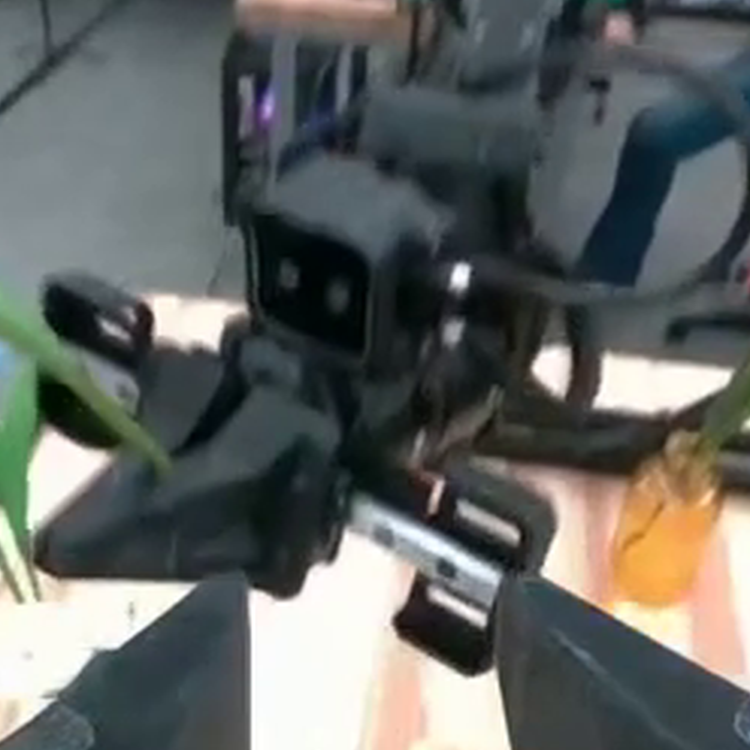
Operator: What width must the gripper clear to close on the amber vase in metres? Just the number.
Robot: 0.063
